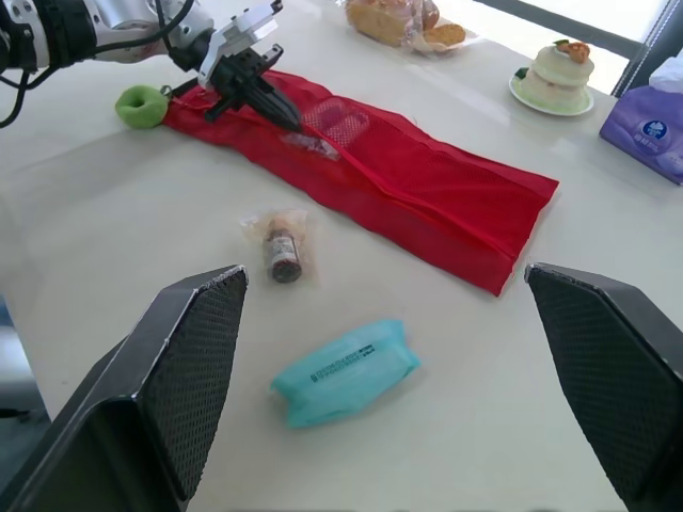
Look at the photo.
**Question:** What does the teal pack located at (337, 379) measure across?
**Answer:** 4.9 centimeters

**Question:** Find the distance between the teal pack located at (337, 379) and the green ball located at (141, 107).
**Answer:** 40.6 centimeters

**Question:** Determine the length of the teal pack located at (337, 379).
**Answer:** 9.3 centimeters

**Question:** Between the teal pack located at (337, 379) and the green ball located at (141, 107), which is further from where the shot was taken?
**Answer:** The green ball

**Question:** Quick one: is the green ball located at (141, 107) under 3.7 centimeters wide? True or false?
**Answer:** False

